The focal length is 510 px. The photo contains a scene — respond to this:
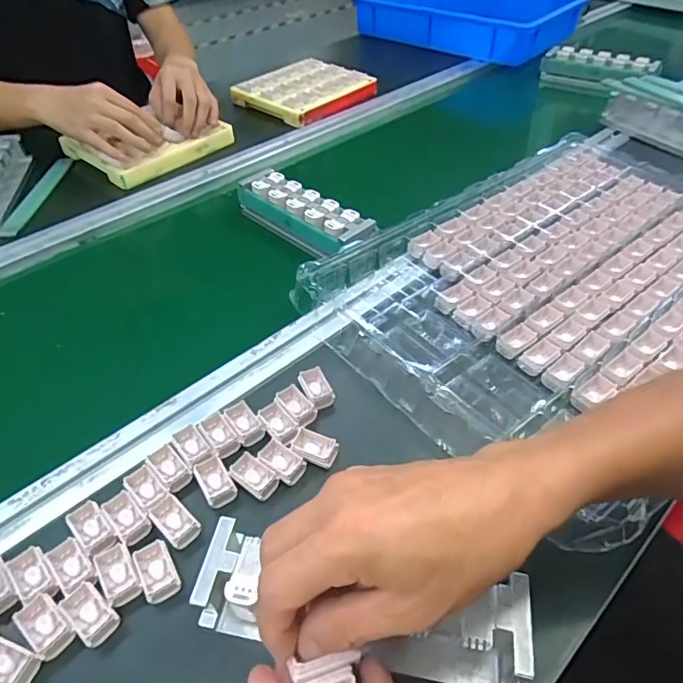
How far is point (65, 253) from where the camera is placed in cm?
62.2

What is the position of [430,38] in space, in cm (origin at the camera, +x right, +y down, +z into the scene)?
(18.8, -63.8, 107.8)

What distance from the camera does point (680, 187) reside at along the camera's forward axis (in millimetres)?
645

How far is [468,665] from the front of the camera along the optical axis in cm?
29.6

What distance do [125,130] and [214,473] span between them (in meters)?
0.522

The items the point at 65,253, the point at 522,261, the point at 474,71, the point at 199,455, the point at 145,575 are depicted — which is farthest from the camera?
the point at 474,71

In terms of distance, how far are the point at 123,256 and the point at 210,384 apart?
1.013ft

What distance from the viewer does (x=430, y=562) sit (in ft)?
0.706

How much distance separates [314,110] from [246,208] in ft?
0.906

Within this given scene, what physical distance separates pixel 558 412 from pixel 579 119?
829 millimetres

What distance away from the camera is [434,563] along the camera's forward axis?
0.216 metres

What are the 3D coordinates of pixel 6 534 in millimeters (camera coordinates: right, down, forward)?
(-239, 138, 358)

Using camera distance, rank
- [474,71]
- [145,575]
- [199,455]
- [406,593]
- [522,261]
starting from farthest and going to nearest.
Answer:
1. [474,71]
2. [522,261]
3. [199,455]
4. [145,575]
5. [406,593]

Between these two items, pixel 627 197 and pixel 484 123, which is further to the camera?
pixel 484 123

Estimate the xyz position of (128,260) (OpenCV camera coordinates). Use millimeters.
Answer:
(-284, -107, 673)

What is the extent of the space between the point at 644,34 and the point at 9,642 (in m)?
1.712

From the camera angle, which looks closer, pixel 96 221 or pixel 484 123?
pixel 96 221

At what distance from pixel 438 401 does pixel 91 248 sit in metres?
0.487

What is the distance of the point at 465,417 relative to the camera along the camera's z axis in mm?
403

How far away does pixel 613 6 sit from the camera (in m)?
1.308

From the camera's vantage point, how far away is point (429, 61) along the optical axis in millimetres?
1161

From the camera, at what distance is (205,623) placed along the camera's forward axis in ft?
1.008

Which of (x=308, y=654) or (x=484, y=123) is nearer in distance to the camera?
(x=308, y=654)
